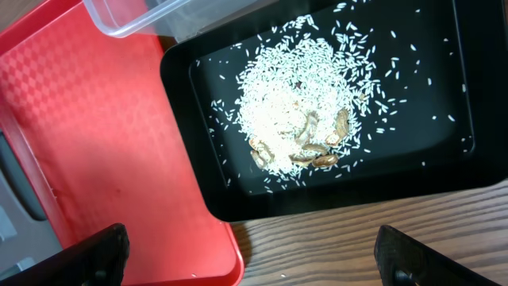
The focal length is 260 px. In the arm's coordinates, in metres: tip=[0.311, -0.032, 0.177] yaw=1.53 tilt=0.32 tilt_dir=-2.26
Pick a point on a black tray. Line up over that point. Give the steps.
Black tray: at (390, 177)
Spot straight below the gripper: (296, 137)
Offset right in the image ~ 0.094 m
Offset up in the image ~ -0.035 m
Image right, in the arm's axes = (cos(yaw), sin(yaw)) = (cos(1.53), sin(1.53)) = (0.041, 0.999)
Image up, in the arm's axes = (-sin(yaw), cos(yaw)) = (-0.999, 0.041)
Move = offset right * image right + offset up * image up = 0.094 * (0.041, 0.999) + (-0.035) * (-0.999, 0.041) = (0.039, 0.092) m
Goal = tip + move = (0.311, -0.032) + (0.039, 0.092) = (0.350, 0.060) m
Distance to move = sqrt(0.039**2 + 0.092**2) = 0.100 m
Lined up before moving (within 0.02 m)? 0.100 >= 0.02, so no
